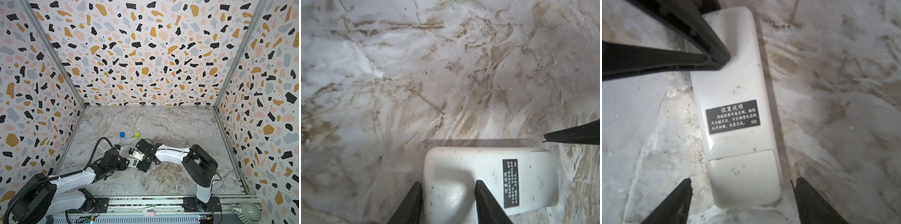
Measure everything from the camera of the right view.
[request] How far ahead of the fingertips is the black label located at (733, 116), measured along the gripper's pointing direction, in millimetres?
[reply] Approx. 21 mm
